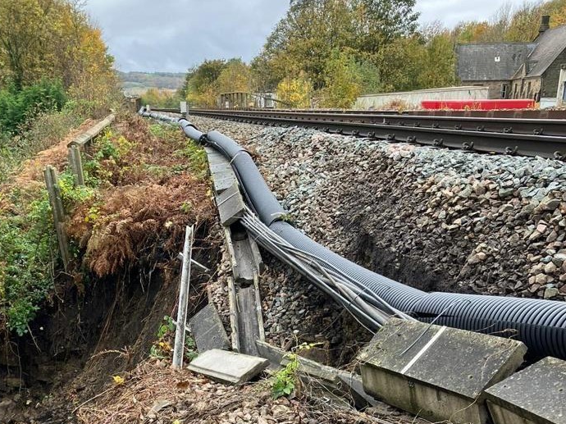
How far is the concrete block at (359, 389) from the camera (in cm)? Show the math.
Endpoints: (340, 371), (382, 408)
Physical span ≈ 40.5 cm
Span in the image = √((382 - 340)² + (408 - 371)²) = 56 px
Focal length ≈ 470 px
Depth = focal length × physical span / span in the image = 470 × 40.5 / 56 = 339.9 cm
